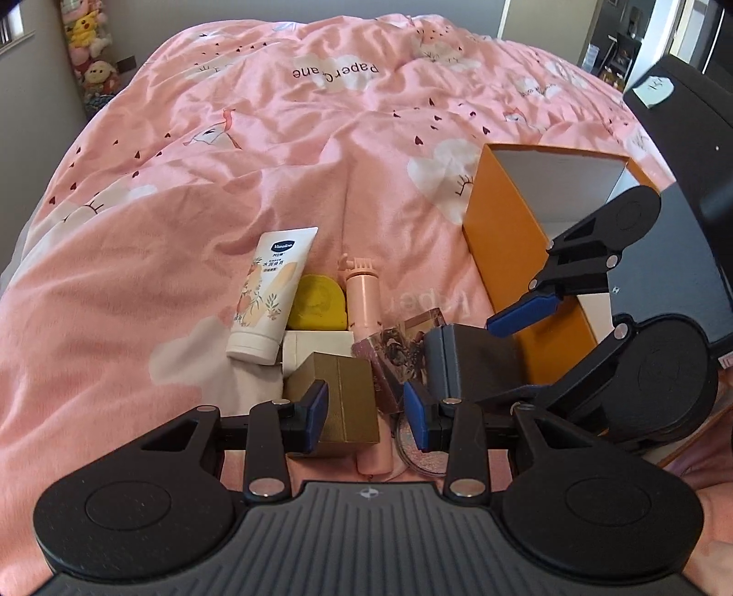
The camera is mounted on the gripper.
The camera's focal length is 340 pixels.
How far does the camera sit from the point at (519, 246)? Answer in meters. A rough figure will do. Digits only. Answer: 0.26
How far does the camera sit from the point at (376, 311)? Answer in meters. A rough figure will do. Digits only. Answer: 0.28
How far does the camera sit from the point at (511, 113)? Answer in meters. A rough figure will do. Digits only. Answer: 0.55
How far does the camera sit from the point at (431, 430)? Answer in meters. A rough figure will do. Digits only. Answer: 0.10
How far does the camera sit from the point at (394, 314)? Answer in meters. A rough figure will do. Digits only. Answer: 0.31
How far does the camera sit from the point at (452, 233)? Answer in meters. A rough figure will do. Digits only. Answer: 0.36
